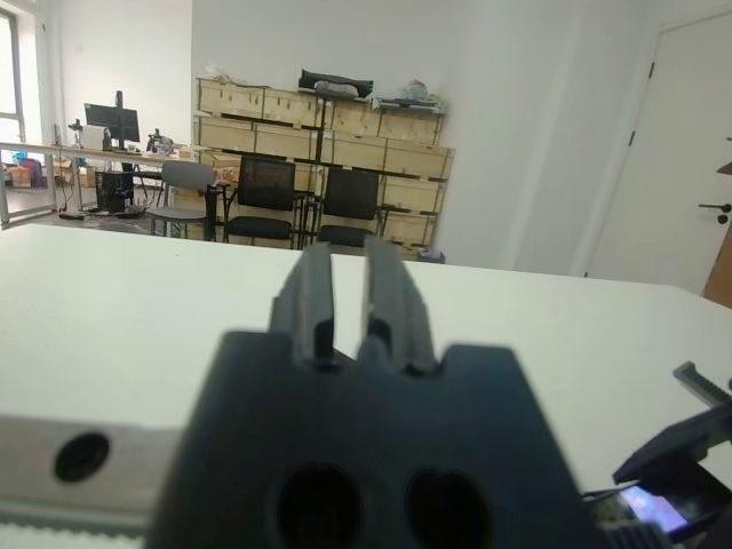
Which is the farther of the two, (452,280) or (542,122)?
(542,122)

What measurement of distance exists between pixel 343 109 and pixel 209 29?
1.30 m

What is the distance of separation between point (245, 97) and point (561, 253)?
114.06 inches

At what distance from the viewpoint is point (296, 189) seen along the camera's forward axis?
2892 mm

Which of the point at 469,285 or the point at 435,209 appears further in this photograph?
the point at 435,209

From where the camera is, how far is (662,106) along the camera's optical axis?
2200 mm

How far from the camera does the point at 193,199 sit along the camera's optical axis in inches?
104.22

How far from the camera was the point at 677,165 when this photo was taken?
2065 mm

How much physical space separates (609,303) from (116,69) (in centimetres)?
479.9

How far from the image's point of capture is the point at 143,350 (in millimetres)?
299

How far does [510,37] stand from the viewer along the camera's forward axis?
2.44 m

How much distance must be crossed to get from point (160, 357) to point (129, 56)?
15.162 feet

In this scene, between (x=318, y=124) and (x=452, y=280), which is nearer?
(x=452, y=280)

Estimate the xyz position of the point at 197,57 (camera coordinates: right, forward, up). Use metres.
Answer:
(-1.257, 2.844, 1.851)

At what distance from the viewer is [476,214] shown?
2.77m

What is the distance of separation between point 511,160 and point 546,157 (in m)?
0.26

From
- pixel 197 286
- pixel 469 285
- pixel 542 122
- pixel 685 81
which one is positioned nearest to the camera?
pixel 197 286

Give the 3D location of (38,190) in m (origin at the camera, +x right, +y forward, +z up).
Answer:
(-3.552, 3.840, 0.992)

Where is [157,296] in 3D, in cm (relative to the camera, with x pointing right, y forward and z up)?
(-22.5, 40.2, -2.5)

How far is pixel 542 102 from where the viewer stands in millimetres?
2542

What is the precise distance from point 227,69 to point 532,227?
113.71 inches

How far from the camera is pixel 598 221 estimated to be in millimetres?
2684

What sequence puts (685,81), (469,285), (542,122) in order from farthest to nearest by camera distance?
(542,122), (685,81), (469,285)
